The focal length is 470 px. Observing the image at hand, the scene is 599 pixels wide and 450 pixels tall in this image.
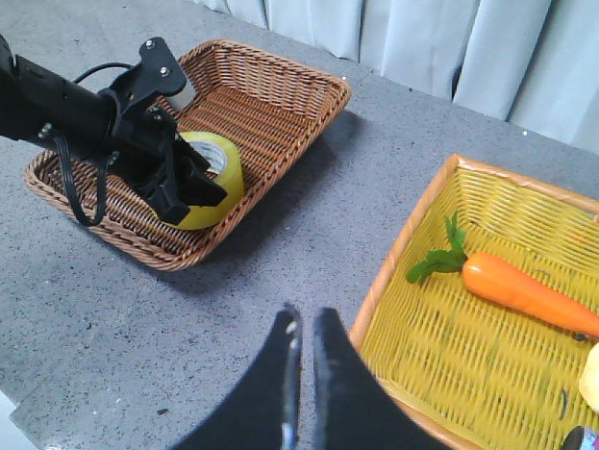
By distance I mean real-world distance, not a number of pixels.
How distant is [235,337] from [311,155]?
0.265m

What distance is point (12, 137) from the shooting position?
1.073 ft

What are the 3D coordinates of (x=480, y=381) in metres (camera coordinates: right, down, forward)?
(0.157, 0.135, 0.413)

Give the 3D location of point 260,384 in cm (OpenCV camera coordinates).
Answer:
(-0.7, 2.7, 8.0)

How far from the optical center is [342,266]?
0.502 m

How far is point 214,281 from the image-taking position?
0.493 metres

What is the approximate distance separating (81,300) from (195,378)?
150mm

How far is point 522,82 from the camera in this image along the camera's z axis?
2.001ft

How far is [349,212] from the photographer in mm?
550

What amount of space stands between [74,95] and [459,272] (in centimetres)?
37.9

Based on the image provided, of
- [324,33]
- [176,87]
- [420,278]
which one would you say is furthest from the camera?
[324,33]

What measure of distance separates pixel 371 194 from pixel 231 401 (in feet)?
1.660

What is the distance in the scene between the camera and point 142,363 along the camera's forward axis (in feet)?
1.437

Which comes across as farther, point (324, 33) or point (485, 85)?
point (324, 33)

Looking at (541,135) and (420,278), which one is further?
(541,135)

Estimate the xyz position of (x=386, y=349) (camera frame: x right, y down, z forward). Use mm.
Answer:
(74, 107, 408)

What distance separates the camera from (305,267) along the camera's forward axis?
50.2 cm

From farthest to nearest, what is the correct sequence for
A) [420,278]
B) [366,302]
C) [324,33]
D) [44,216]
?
[324,33]
[44,216]
[420,278]
[366,302]

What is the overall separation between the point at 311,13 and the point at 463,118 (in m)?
0.280

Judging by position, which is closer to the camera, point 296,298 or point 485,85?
point 296,298

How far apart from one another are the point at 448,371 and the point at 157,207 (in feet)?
0.946

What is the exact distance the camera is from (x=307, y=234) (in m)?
0.531

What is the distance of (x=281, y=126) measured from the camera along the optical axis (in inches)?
24.72
